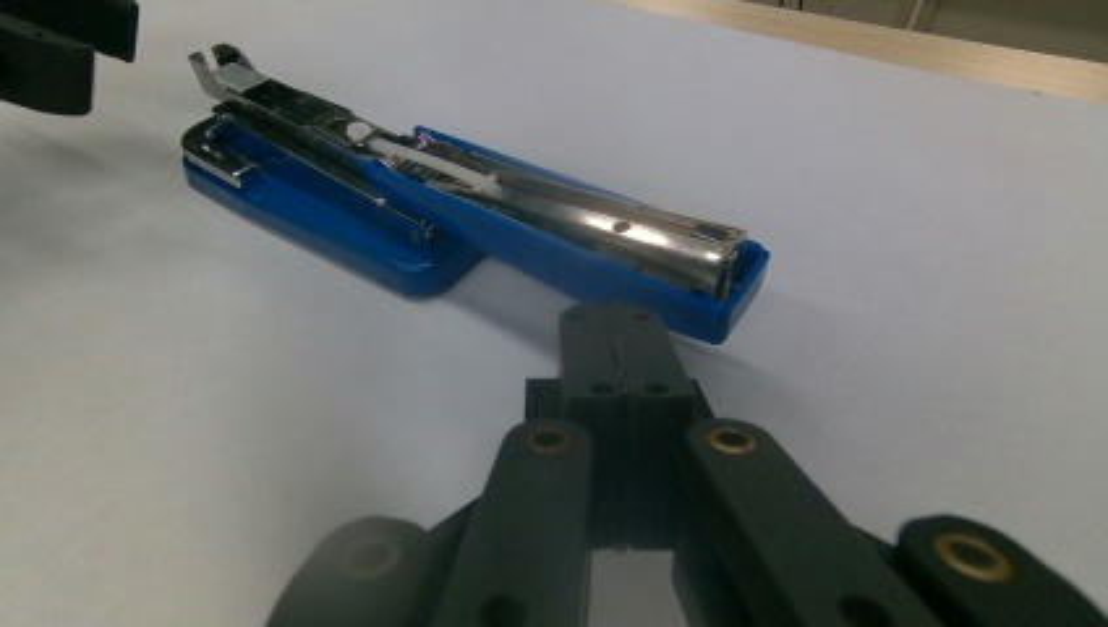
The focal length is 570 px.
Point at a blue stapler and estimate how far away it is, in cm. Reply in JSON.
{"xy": [414, 202], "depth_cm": 16.0}
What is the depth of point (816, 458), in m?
0.129
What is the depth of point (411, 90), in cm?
26.2
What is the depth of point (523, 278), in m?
0.173
